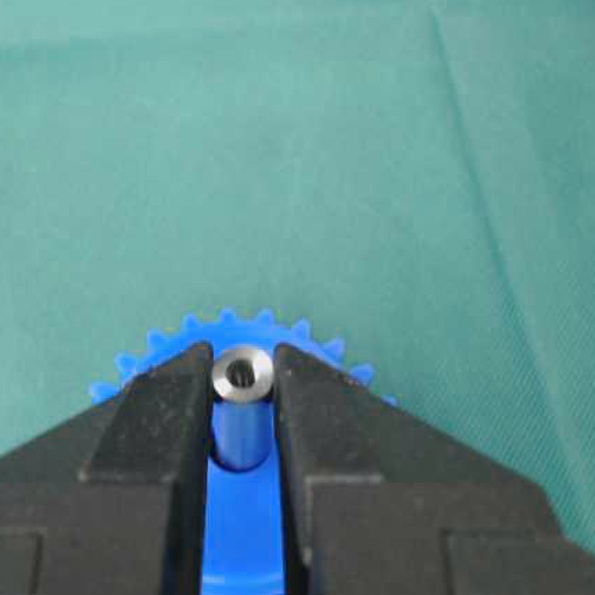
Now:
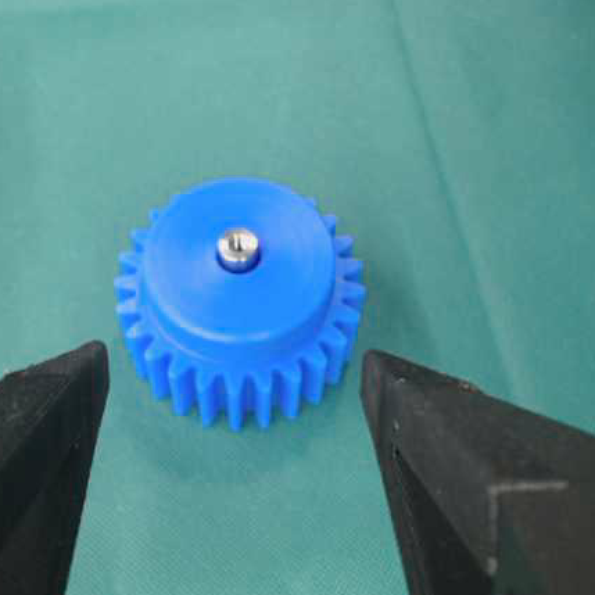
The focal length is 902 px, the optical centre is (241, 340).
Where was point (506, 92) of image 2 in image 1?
[588, 166]
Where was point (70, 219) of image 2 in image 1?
[14, 338]
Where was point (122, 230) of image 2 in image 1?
[83, 355]
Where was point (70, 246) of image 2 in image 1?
[12, 376]
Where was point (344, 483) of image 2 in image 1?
out of view
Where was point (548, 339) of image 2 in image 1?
out of view
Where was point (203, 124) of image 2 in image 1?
[192, 205]
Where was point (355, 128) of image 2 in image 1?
[392, 214]
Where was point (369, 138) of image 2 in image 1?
[410, 228]
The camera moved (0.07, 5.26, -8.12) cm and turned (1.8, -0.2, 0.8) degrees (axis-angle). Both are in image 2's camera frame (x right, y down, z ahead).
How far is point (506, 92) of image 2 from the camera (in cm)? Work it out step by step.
Match in image 1: (588, 166)
Lens distortion: small
With the camera's turn undone = (588, 166) rotated by (-1.8, 0.2, -0.8) degrees = (587, 190)
Disparity in y = 190 - 92 = 98 px
Pixels from centre = 190 - 340 = -150 px
Depth = (focal length * move down - pixels from centre * move ahead) / disparity = (902 * 5.26 - (-150) * (-8.12)) / 98 = (4744.52 - 1218) / 98 = 3526.52 / 98 = 36.0 cm
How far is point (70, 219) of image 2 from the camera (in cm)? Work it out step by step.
Match in image 1: (14, 338)
Lens distortion: small
With the camera's turn undone = (14, 338) rotated by (-1.8, 0.2, -0.8) degrees = (17, 369)
Disparity in y = 369 - 219 = 150 px
Pixels from centre = 369 - 340 = 29 px
Depth = (focal length * move down - pixels from centre * move ahead) / disparity = (902 * 5.26 - 29 * (-8.12)) / 150 = (4744.52 - (-235.48)) / 150 = 4980 / 150 = 33.2 cm
